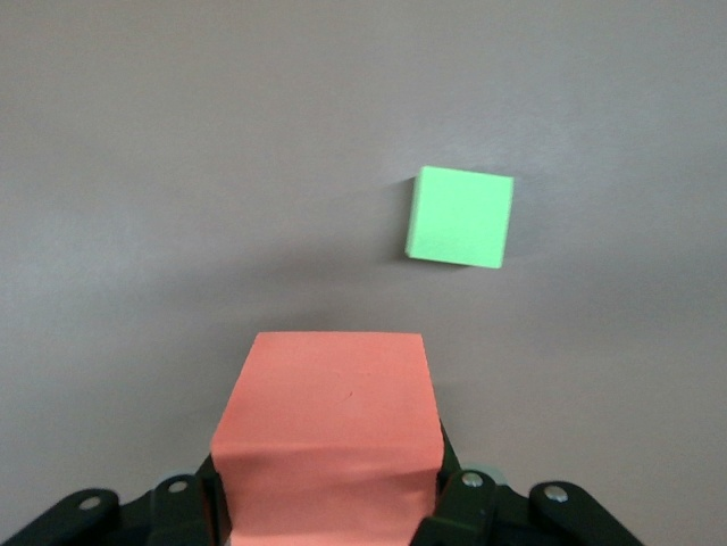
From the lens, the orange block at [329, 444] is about 4.5 inches away.
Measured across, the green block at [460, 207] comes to 2.4 inches.
